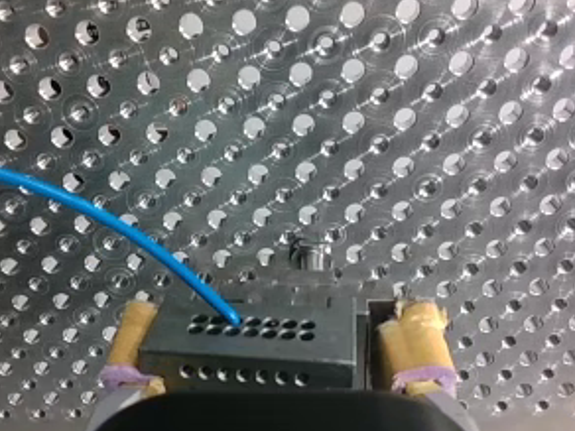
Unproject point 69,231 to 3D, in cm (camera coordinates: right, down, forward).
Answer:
(-9.7, 0.7, 26.2)

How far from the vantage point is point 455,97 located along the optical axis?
0.234 m

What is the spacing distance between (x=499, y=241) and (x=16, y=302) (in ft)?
0.737

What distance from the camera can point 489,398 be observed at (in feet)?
0.975

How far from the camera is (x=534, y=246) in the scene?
0.262 m

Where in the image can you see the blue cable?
(54,191)

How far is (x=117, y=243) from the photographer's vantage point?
0.869 ft

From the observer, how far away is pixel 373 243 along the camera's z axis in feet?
0.864

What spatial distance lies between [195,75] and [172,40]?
1.5cm

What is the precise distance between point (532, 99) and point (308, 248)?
4.18 inches

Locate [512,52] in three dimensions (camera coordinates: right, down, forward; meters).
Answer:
(0.084, -0.061, 0.227)

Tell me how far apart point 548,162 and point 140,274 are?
18.2 centimetres

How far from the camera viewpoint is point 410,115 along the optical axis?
0.238m

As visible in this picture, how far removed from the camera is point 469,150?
244 mm

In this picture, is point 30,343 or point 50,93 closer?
point 50,93

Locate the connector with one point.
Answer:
(249,345)

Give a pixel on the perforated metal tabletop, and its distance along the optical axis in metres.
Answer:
(495,132), 0.241 metres

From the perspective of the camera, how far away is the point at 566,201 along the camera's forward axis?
0.253 meters

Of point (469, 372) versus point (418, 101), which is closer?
point (418, 101)
